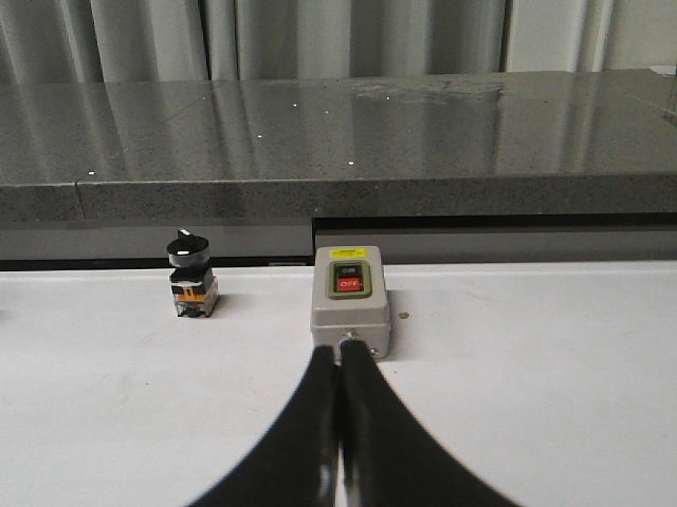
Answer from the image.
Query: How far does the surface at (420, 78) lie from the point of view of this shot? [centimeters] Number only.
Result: 99.9
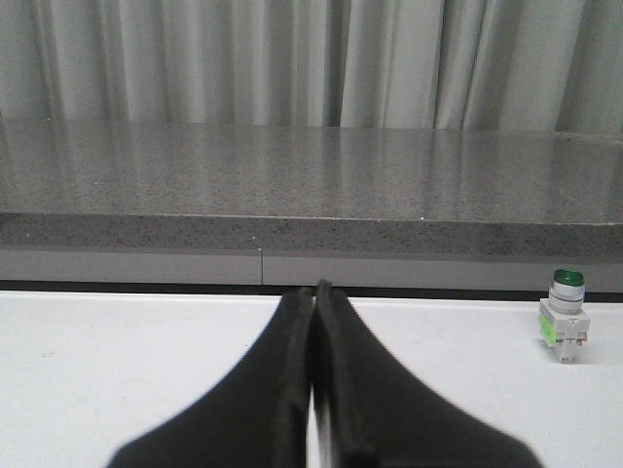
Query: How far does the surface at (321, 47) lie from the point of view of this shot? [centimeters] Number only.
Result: 103.8
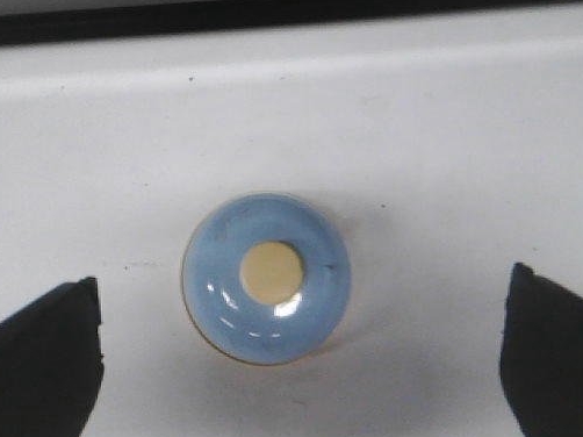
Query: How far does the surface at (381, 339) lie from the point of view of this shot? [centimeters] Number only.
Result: 22.5
